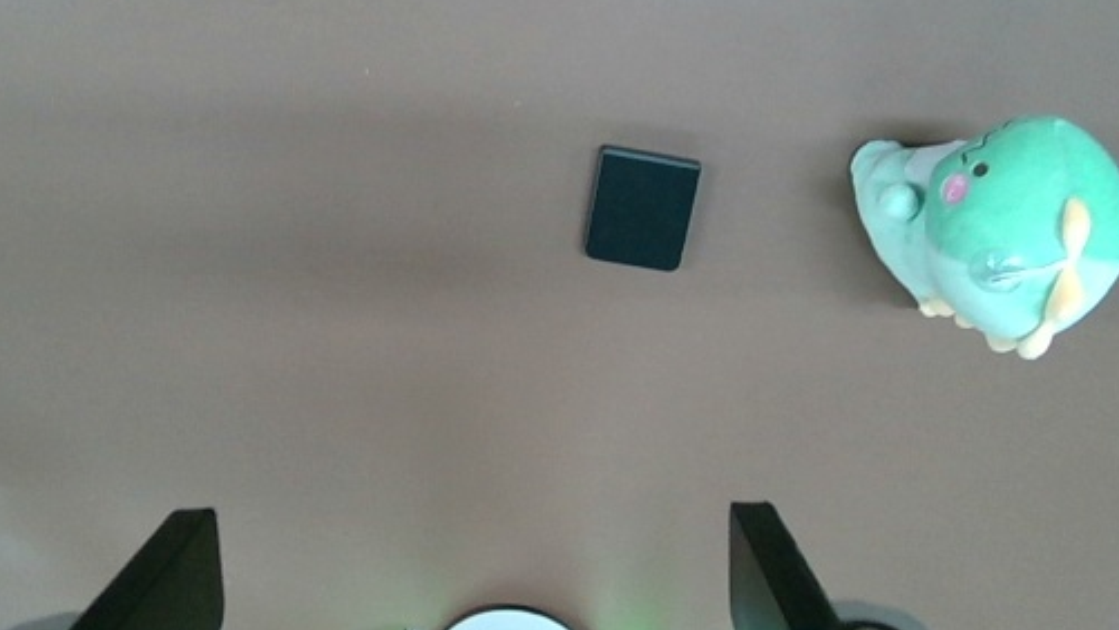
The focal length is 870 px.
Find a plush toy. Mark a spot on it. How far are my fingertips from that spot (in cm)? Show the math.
Where the fingertips would meet: at (475, 521), depth: about 16.4 cm
Plush toy: at (1006, 224), depth: about 45.3 cm
Ahead = object depth - fingertip depth = 45.3 - 16.4 = 28.9 cm
Right of the fingertips: about 26.1 cm
Down from the fingertips: about -5.0 cm
Straight-line distance = sqrt(ahead^2 + right^2 + down^2) = sqrt(28.9^2 + 26.1^2 + (-5.0)^2) = 39.3 cm
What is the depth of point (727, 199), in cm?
63.3
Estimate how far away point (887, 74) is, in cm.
60.3
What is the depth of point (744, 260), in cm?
64.4
